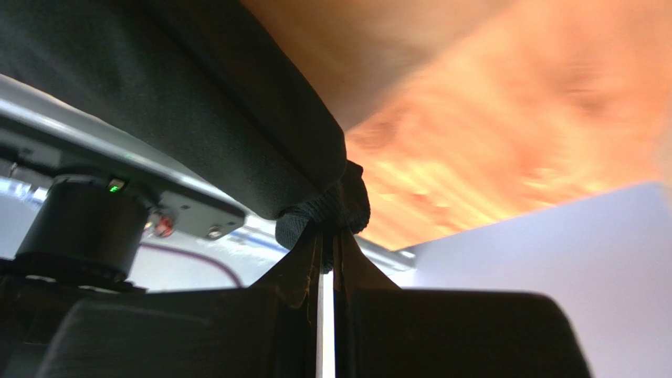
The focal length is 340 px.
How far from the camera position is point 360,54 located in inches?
5.93

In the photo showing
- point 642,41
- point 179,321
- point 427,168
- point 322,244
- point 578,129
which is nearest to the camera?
point 179,321

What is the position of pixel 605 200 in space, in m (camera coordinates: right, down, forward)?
(0.207, 0.009, 0.252)

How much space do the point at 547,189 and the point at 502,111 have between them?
0.334 feet

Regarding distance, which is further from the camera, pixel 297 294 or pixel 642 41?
pixel 642 41

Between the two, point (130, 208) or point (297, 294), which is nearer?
point (297, 294)

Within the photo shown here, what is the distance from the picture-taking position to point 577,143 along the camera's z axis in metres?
0.196

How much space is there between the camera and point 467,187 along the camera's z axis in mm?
245

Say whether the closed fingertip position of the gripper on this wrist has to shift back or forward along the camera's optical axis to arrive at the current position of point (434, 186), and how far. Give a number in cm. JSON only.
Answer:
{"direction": "forward", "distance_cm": 9.6}

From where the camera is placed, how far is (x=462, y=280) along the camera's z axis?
350 mm

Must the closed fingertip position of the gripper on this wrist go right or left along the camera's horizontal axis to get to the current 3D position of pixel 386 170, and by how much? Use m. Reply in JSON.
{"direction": "right", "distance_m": 0.038}

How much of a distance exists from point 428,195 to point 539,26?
0.464ft

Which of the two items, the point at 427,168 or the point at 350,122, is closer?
the point at 350,122

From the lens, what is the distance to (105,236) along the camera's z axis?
0.209 metres

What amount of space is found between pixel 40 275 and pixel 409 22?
0.214 metres

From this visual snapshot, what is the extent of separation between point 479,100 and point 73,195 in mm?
246

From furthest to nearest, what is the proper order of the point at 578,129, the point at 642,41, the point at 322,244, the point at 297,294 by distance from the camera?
the point at 578,129
the point at 642,41
the point at 322,244
the point at 297,294

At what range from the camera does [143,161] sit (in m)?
0.232

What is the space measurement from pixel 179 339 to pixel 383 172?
0.687 ft

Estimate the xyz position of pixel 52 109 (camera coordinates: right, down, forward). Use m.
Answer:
(-0.164, -0.046, 0.197)

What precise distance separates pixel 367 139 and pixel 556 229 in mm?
194

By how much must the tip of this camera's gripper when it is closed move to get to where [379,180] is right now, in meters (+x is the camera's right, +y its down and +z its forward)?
(0.035, -0.023, 0.092)

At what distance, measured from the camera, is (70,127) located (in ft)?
0.674

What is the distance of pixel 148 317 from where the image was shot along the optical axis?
0.106ft

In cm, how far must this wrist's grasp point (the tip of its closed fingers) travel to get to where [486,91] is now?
10.2

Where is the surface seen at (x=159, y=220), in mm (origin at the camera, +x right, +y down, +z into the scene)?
(-144, 27, 281)

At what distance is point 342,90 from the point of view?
16.9 cm
